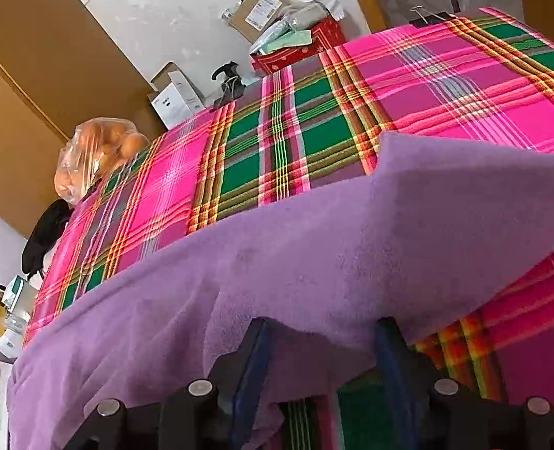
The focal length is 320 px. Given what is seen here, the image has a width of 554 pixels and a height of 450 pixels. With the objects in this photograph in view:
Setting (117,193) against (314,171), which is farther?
(117,193)

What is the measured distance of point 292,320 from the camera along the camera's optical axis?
0.388ft

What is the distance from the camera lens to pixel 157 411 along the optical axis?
0.07m

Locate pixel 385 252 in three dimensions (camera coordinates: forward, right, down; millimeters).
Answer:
(109, 39, 10)

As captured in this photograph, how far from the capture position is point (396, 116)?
0.20m

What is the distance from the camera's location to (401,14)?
3.763ft

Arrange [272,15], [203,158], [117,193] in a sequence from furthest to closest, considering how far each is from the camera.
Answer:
[272,15], [117,193], [203,158]

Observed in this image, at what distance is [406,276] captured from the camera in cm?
10.6

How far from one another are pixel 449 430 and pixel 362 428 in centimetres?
6.3

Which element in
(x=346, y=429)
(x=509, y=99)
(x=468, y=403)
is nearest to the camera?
(x=468, y=403)

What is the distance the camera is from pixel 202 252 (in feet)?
0.62

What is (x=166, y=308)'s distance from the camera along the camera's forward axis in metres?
0.19

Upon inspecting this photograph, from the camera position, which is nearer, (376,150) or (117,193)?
(376,150)

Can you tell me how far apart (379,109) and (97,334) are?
0.942ft

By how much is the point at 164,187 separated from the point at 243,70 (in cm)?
109.2

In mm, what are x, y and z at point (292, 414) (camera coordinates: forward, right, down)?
(124, 5, 84)

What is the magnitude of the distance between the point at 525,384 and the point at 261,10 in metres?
1.16

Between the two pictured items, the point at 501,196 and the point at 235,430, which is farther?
the point at 501,196

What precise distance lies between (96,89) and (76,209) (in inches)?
28.91

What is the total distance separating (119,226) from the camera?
34.4 cm

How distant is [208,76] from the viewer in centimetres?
126.5

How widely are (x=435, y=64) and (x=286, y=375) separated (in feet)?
0.85

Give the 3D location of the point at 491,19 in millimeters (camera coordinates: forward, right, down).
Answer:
(230, 218, -230)
